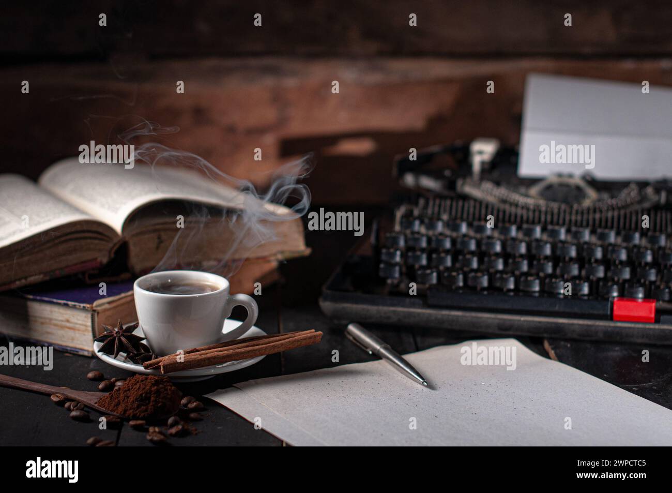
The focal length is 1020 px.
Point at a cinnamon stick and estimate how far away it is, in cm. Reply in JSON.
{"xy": [226, 345], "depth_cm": 73.2}
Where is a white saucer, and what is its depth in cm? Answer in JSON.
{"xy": [186, 372], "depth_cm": 70.1}
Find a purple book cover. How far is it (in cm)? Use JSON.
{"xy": [76, 294], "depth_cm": 76.7}
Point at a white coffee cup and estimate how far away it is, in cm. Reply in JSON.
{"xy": [188, 311], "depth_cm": 71.6}
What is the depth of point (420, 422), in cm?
66.4
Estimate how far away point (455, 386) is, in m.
0.717
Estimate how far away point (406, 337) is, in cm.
80.9
